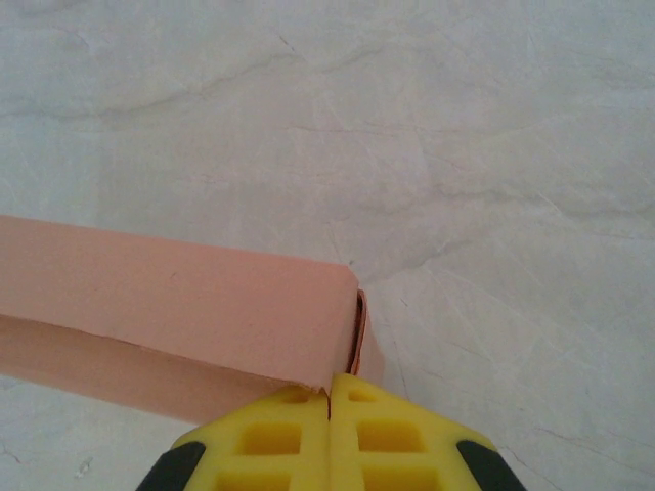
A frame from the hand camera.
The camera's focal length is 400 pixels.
sideways offset of the box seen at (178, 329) from fingertips: Left: 3.3 centimetres
the box above/below tool axis (wrist cam): Up: 1.7 centimetres
